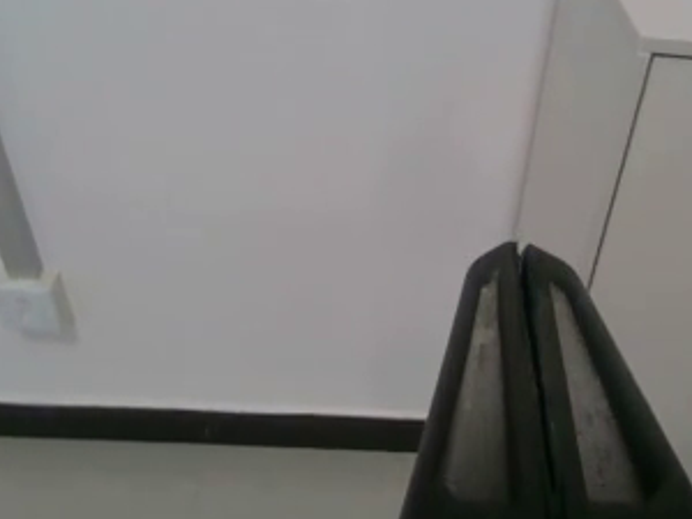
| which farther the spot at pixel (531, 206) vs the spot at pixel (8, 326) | the spot at pixel (8, 326) |
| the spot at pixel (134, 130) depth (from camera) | 87.3 cm |
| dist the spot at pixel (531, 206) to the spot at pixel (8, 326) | 69.5 cm |
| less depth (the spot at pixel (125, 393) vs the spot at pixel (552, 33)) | the spot at pixel (552, 33) |
